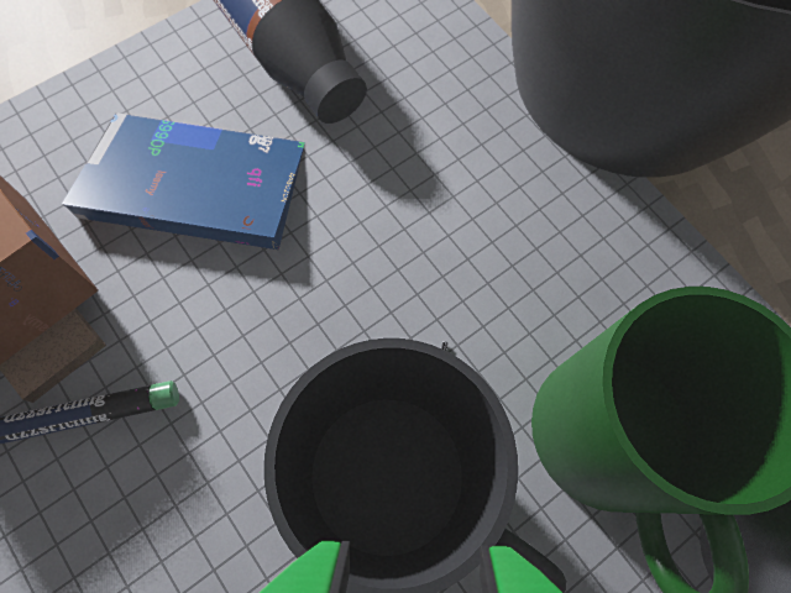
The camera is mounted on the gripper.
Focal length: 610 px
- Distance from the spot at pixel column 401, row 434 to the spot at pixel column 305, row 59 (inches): 7.4
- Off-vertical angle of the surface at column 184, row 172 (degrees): 77
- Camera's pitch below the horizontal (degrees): 71
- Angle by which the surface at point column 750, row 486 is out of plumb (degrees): 0
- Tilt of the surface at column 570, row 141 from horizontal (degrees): 74
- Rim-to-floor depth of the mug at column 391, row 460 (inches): 3.4
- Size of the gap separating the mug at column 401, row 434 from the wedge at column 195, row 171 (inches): 3.4
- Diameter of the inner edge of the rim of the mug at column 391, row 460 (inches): 2.8
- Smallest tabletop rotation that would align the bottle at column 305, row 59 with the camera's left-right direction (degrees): 56
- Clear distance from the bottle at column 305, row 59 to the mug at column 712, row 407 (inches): 6.7
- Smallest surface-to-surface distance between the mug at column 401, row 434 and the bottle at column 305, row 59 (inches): 5.5
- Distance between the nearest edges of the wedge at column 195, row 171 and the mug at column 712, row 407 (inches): 5.7
